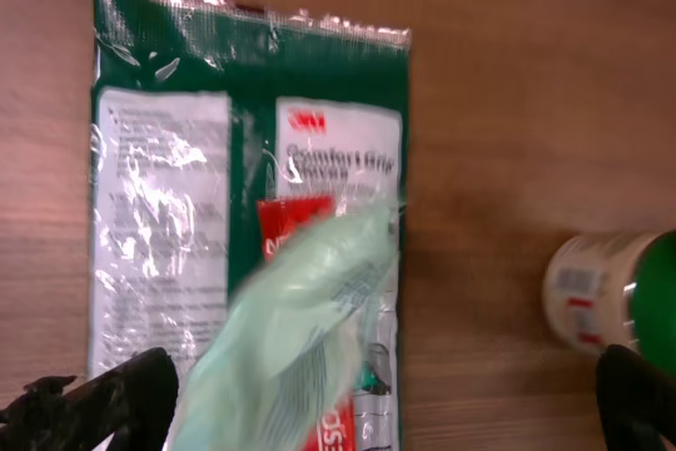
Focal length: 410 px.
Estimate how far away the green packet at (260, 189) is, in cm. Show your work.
Real size ~ 13.4 cm
Edges: (93, 187), (403, 191)
Size in pixels = sqrt((403 - 93)**2 + (191 - 187)**2) = 310 px
Distance = focal length * real size / size in pixels = 410 * 13.4 / 310 = 17.7 cm
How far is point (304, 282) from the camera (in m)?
0.165
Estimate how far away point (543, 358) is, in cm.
22.4
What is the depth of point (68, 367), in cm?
16.8
